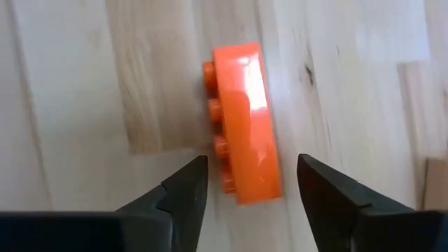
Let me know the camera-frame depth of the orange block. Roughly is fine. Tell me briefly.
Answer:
The depth is 9 centimeters.
